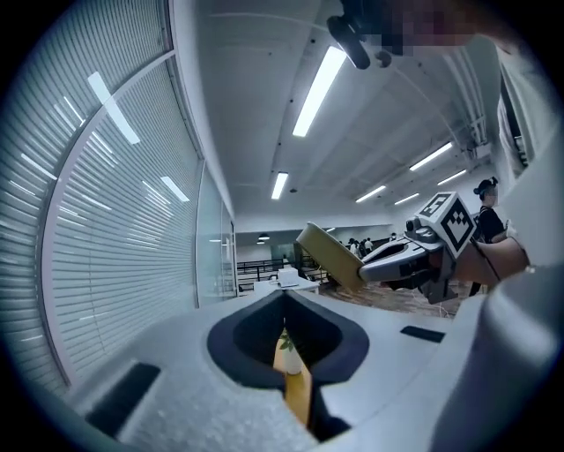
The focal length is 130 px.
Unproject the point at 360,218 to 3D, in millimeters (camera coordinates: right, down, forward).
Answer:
(3609, -289, 5568)

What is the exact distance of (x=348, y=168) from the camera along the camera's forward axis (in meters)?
3.916

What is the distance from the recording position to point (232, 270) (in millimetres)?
3595

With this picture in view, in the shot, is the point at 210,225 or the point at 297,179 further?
the point at 297,179

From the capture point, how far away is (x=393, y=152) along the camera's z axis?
3006mm

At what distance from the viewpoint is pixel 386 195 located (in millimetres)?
5830

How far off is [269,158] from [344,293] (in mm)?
4195

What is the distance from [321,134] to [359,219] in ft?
14.099

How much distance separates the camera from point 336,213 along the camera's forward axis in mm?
5404

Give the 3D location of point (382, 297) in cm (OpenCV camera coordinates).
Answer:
(230.7, 167.5, 238.5)

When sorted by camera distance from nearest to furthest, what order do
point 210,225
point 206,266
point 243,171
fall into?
point 206,266 → point 210,225 → point 243,171

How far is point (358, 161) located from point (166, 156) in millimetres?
4552

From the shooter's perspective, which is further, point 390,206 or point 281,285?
point 390,206

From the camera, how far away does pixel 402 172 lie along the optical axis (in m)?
3.902

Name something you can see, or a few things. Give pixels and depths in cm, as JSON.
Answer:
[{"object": "container", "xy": [329, 256], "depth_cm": 21.2}]

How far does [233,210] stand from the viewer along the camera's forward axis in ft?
14.745

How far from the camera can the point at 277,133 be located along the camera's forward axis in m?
2.477

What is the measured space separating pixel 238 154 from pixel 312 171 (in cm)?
234.6
